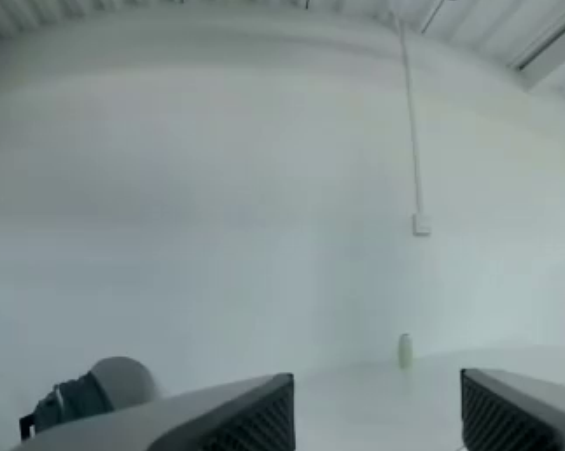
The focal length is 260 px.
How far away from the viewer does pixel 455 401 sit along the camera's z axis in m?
0.498

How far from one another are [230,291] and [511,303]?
128.1 cm

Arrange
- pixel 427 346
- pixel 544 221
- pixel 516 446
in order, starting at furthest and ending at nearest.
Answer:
pixel 544 221, pixel 427 346, pixel 516 446

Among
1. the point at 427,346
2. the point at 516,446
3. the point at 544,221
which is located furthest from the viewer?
the point at 544,221

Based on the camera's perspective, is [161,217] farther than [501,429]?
Yes

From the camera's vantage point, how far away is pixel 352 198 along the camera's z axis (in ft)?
3.389

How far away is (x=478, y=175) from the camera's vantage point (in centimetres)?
104.9

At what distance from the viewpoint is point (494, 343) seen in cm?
88.7

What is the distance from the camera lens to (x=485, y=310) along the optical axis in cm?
92.1

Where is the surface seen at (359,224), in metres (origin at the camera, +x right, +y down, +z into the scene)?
(0.299, -0.005, 1.012)

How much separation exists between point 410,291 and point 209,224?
2.707 ft

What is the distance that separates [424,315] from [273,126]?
1.006 metres

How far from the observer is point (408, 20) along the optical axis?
118.0cm

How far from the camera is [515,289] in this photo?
932mm

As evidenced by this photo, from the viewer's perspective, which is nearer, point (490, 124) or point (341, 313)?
point (341, 313)

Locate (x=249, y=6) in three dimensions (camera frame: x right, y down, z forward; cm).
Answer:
(-25.2, -116.2, 125.2)

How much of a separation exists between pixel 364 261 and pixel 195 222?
0.660 m

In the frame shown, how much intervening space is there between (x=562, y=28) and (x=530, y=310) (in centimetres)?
171.0

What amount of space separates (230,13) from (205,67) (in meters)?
0.394

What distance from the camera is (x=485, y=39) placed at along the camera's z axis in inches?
43.44

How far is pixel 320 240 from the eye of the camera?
1.003m

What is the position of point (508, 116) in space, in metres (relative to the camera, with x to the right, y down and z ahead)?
(1.278, -0.695, 1.126)

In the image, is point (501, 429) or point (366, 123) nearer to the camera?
point (501, 429)
